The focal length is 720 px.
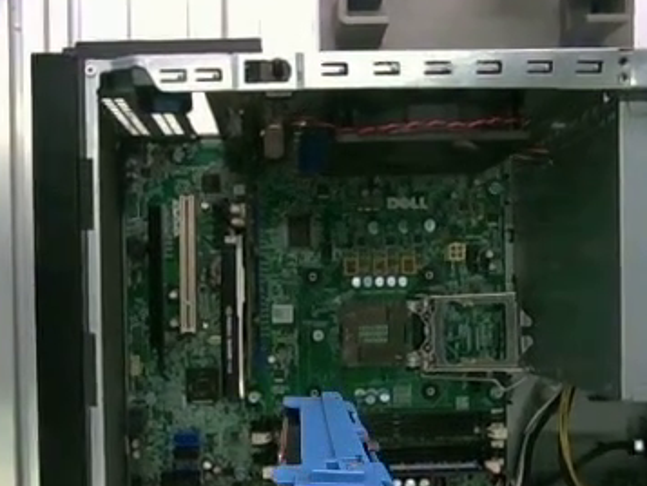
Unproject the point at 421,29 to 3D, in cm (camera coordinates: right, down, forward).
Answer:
(6.4, -13.9, 48.9)

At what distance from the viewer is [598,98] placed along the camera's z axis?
1.125ft

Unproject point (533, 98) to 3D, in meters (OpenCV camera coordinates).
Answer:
(0.095, -0.065, 0.338)

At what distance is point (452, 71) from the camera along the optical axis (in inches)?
12.46

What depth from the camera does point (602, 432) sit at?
1.565ft

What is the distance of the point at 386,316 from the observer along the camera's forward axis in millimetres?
462

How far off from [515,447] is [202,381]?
0.210 metres

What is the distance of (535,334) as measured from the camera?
1.421 feet

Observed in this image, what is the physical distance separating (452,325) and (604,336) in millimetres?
131

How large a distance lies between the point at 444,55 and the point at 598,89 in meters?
0.071

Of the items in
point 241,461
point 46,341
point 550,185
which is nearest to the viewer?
point 46,341

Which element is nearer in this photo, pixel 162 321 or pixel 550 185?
pixel 550 185

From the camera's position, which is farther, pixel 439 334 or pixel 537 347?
pixel 439 334

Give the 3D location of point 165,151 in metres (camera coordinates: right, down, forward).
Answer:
(-0.101, -0.058, 0.464)

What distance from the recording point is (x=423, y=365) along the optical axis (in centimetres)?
46.0

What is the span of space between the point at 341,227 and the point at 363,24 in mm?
124

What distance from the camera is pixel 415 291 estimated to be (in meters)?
0.467

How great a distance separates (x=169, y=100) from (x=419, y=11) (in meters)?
0.222

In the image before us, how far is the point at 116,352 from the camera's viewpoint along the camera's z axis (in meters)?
0.393

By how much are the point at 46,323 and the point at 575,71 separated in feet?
0.824

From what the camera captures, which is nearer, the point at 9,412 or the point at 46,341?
the point at 46,341

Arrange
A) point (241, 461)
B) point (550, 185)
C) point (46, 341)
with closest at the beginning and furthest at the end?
point (46, 341) → point (550, 185) → point (241, 461)

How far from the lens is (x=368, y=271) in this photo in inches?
18.33
